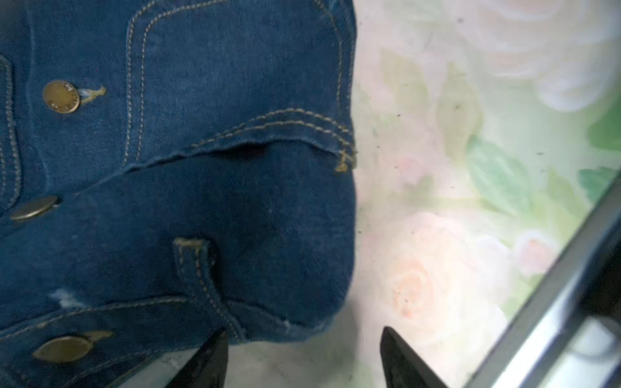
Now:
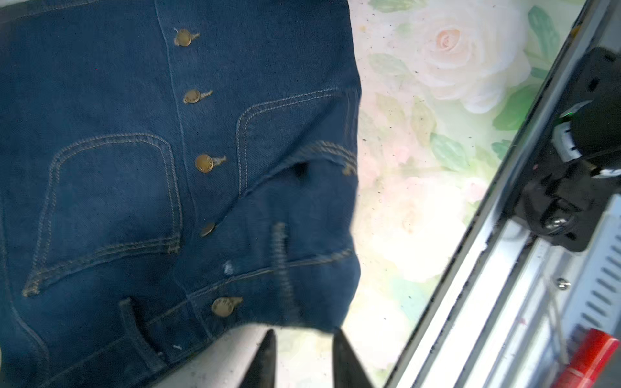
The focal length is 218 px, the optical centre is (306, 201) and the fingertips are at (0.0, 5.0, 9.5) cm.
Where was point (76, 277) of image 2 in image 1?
out of view
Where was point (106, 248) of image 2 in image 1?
out of view
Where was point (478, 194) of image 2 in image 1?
[541, 261]
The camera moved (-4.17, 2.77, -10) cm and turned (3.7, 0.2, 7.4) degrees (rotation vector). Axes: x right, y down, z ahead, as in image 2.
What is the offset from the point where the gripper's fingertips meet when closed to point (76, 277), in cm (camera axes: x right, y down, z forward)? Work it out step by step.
Same point in image 1: out of view, so can't triangulate
Estimated depth ~ 17.1 cm
Right of the camera ~ -18.1 cm
Down from the camera ~ 5.6 cm
Offset = (right, down, depth) - fingertips = (-18.1, 5.6, 17.1) - (0.0, 5.0, 9.5) = (-18.1, 0.6, 7.6) cm
Is that point where the fingertips would close? no
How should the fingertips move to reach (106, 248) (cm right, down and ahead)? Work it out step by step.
Same point in image 1: out of view, so can't triangulate
Estimated depth ~ 17.8 cm
Right of the camera ~ -16.4 cm
Down from the camera ~ 3.6 cm
Offset = (right, down, depth) - fingertips = (-16.4, 3.6, 17.8) - (0.0, 5.0, 9.5) = (-16.4, -1.4, 8.3) cm
Is that point where the fingertips would close? no
